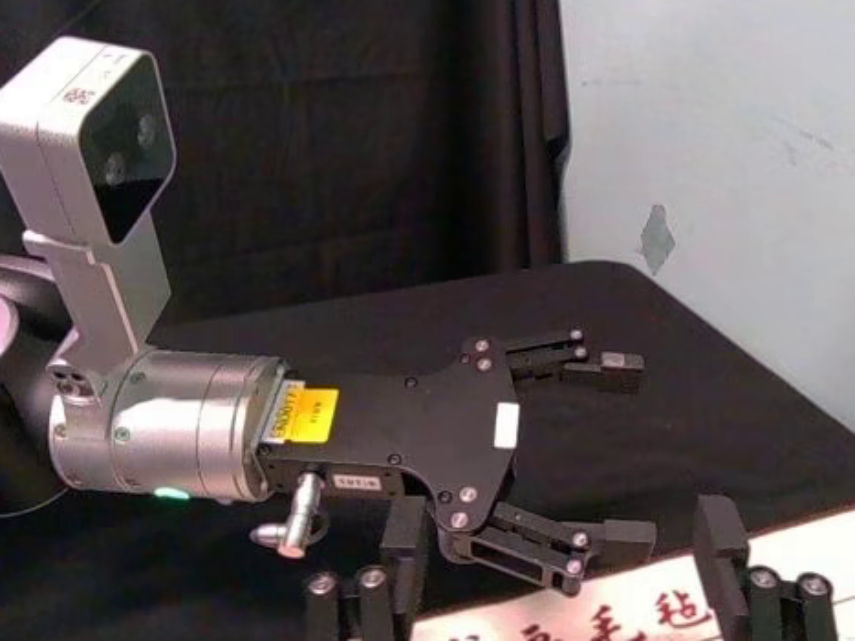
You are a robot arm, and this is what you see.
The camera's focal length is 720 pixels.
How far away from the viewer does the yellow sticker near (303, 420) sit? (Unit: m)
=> It's roughly 0.269 metres from the lens.
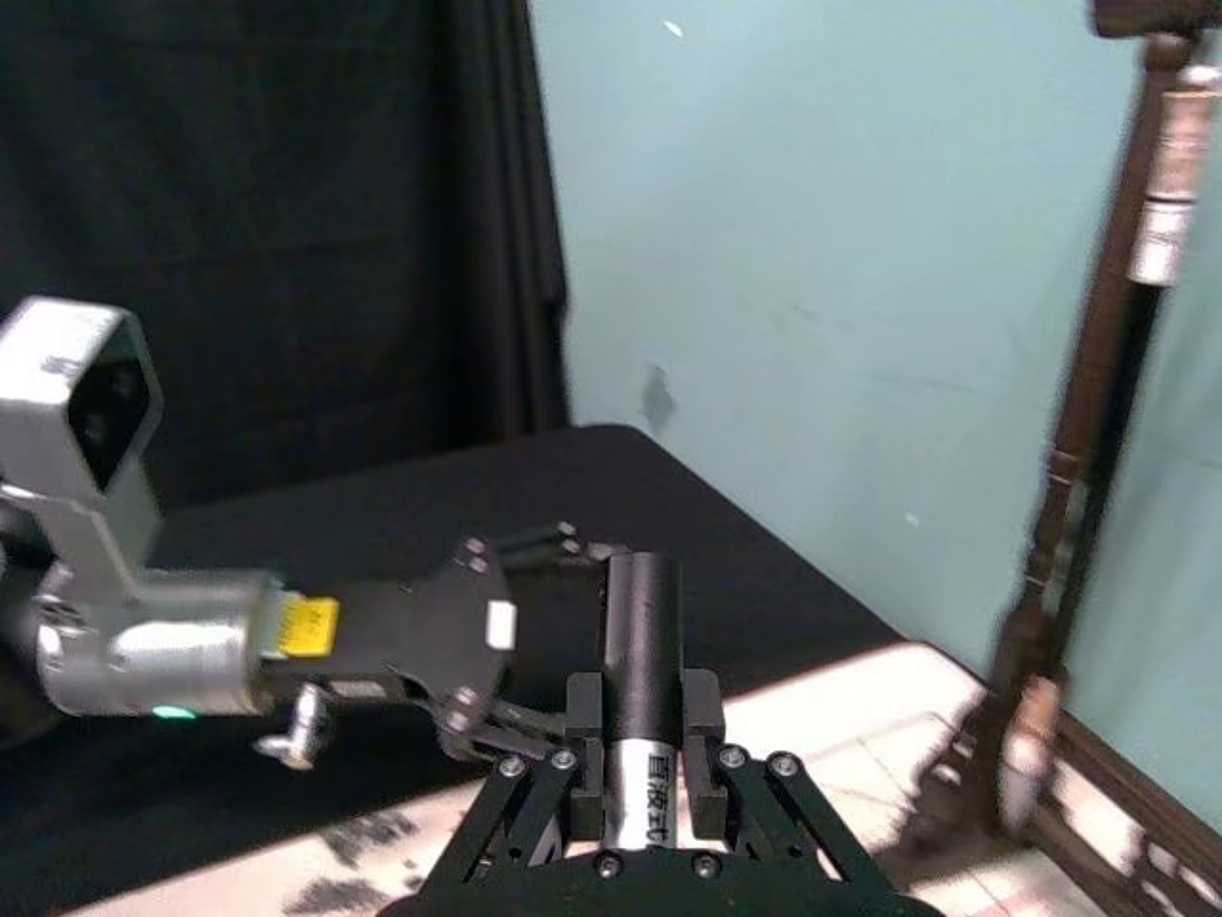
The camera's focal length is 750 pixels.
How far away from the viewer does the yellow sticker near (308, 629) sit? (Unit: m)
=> It's roughly 0.291 metres from the lens.
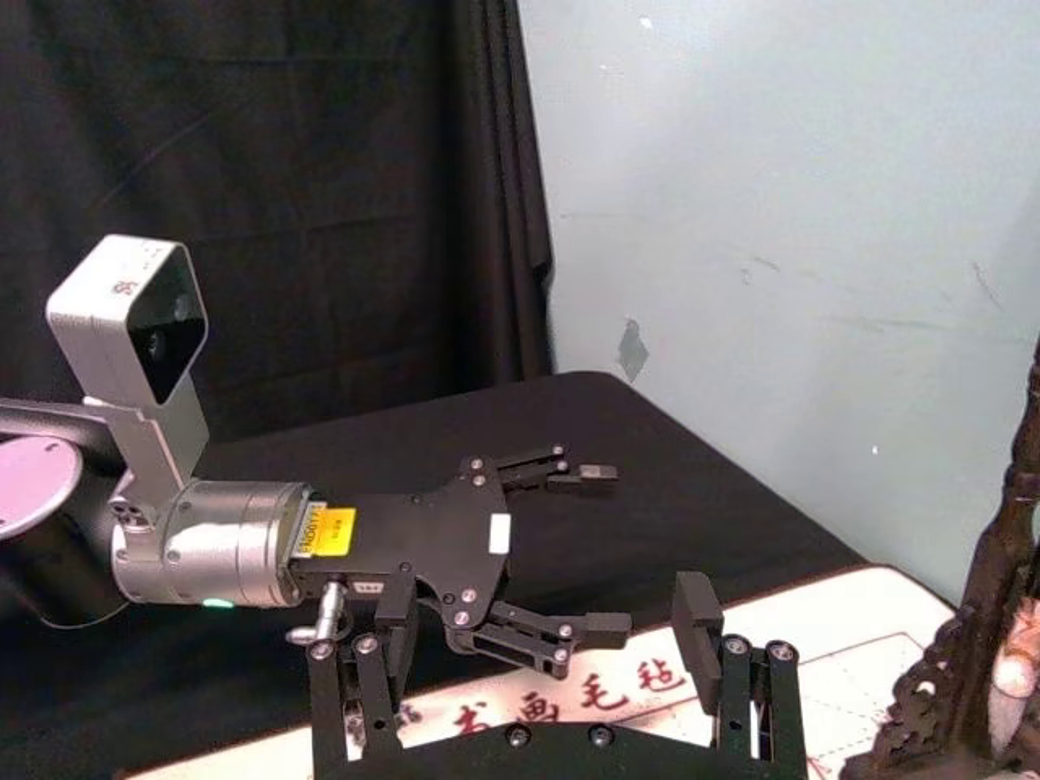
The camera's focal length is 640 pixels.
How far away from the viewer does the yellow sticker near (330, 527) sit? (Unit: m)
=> It's roughly 0.285 metres from the lens.
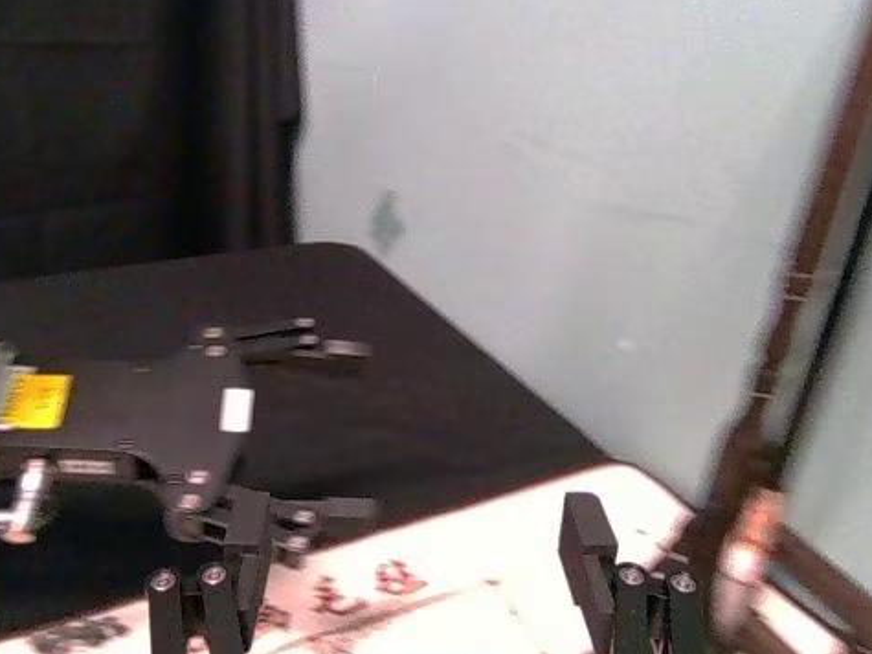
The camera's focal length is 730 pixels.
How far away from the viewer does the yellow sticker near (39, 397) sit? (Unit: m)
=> It's roughly 0.273 metres from the lens.
